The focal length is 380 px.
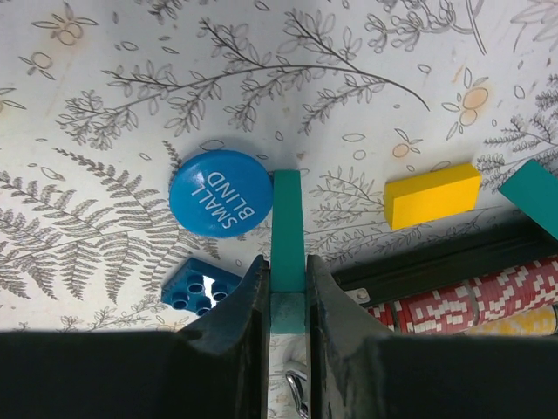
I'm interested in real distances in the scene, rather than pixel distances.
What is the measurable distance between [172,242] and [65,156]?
6.6cm

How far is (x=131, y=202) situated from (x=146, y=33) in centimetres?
7.8

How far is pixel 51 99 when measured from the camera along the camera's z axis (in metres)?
0.144

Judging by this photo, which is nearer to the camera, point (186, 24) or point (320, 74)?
point (186, 24)

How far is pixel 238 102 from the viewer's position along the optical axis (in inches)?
6.28

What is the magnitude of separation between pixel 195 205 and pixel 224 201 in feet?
0.044

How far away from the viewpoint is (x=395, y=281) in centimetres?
21.9

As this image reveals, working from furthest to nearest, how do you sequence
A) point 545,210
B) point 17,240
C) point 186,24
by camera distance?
point 545,210 > point 17,240 > point 186,24

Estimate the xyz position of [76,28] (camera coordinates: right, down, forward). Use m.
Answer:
(-0.070, -0.062, 0.131)

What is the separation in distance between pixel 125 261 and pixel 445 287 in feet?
0.604

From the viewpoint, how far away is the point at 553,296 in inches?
8.87

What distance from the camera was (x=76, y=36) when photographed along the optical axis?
133mm

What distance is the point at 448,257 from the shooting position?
22.7cm

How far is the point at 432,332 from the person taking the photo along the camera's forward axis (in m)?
0.213

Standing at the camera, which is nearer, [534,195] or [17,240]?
[17,240]

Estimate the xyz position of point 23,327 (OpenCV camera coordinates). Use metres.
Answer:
(-0.148, 0.069, 0.220)

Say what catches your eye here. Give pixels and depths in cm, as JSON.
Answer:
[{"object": "thin teal toy brick", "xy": [287, 227], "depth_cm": 15.3}, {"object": "yellow brick", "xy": [432, 194], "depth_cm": 19.9}, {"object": "blue bumpy brick", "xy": [200, 286], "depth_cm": 21.1}]

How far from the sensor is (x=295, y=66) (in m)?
0.154
